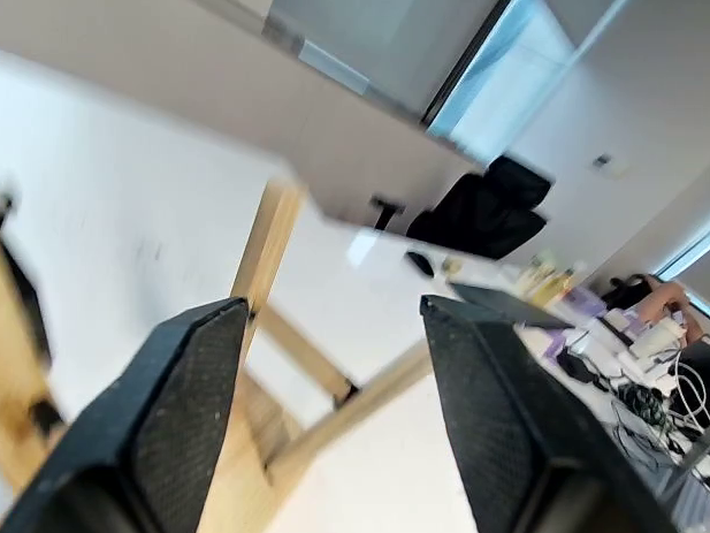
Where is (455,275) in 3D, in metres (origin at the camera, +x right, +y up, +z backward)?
(0.275, -0.026, -0.964)

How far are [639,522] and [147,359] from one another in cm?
7.9

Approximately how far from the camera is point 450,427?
0.08 meters

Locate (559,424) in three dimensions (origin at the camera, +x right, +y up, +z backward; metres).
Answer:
(0.033, -0.025, -0.055)

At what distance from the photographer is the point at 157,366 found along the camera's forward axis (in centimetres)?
6.2

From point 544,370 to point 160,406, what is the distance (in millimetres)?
69

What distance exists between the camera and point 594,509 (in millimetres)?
47

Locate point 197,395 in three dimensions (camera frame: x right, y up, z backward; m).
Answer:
(-0.032, -0.027, -0.070)

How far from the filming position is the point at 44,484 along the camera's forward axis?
45 millimetres

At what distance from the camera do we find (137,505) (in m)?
0.05

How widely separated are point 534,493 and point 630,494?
0.51 inches

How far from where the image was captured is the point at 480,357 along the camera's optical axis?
0.222 ft

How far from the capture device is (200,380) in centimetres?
7.1

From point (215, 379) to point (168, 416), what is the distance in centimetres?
1.9

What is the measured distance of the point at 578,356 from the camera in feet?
3.03

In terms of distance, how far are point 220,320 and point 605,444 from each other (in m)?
0.08

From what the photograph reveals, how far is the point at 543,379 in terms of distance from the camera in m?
0.06

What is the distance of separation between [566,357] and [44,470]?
1.05 m
